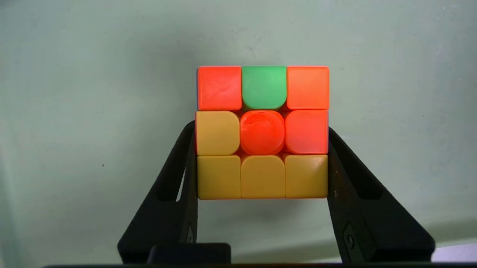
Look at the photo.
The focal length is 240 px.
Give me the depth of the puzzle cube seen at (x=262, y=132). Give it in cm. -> Roughly 11.1cm from the viewpoint.
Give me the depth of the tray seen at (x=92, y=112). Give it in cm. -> Roughly 17.6cm from the viewpoint.
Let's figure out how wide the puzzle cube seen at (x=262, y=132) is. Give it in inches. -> My estimate is 0.8in.
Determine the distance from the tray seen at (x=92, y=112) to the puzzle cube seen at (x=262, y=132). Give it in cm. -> Best guess: 13.6cm.
